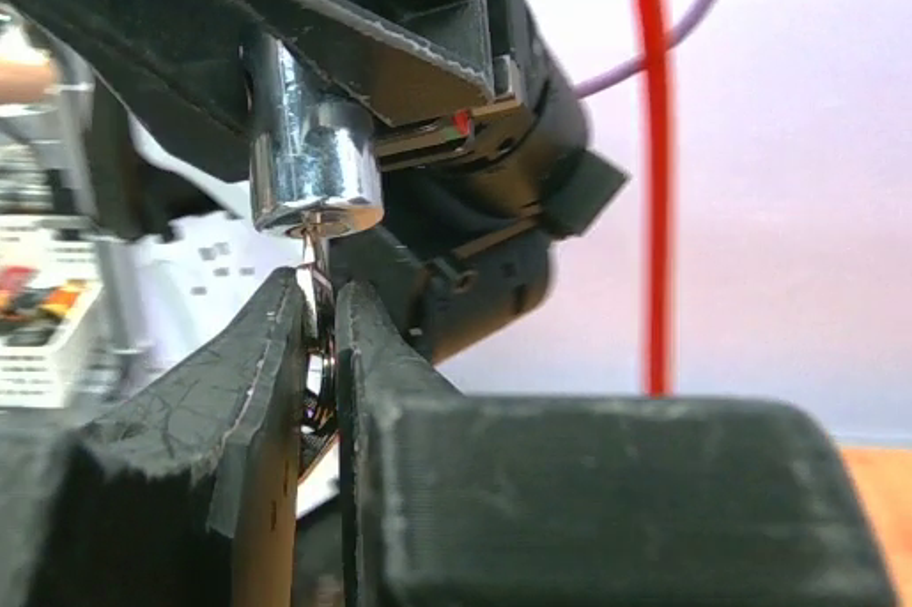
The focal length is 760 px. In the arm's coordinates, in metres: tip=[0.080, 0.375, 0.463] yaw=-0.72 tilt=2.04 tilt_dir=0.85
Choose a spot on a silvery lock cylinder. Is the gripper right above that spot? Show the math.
Silvery lock cylinder: at (316, 176)
Going straight down, the gripper lands at: (323, 289)
Offset right in the image ~ 0.000 m
Offset up in the image ~ -0.009 m (as if seen from straight overhead; perspective puts the point's pixel above the landing spot)
Image right, in the arm's axes = (cos(yaw), sin(yaw)) = (cos(-0.72), sin(-0.72)) = (0.752, -0.659)
Image up, in the arm's axes = (-sin(yaw), cos(yaw)) = (0.659, 0.752)
Move = offset right * image right + offset up * image up = 0.000 * (0.752, -0.659) + (-0.009) * (0.659, 0.752) = (-0.006, -0.007) m
New position = tip + move = (0.080, 0.375) + (-0.006, -0.007) = (0.074, 0.368) m
Distance to move = sqrt((-0.006)**2 + (-0.007)**2) = 0.009 m
Lined up (within 0.02 m)? 0.009 < 0.02, so yes
